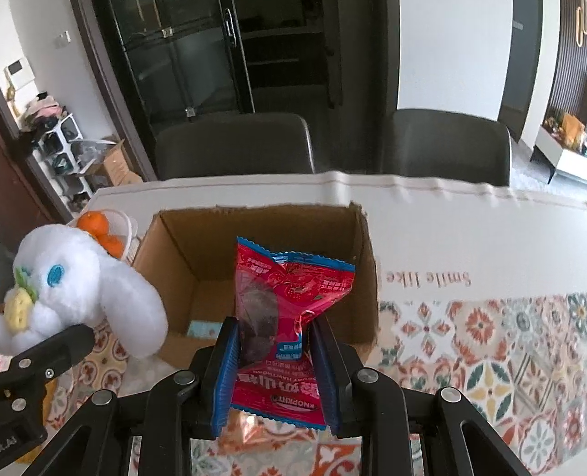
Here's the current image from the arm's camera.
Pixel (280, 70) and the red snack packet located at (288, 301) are 3.19 m apart.
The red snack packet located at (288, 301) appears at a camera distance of 0.11 m.
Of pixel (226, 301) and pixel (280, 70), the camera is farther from pixel (280, 70).
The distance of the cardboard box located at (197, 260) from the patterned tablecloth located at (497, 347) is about 0.44 m.
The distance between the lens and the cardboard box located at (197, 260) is 0.36 m.
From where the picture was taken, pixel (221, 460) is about 0.24 m away.
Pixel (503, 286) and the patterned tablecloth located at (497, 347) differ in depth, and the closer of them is the patterned tablecloth located at (497, 347).
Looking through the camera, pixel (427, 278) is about 0.39 m away.
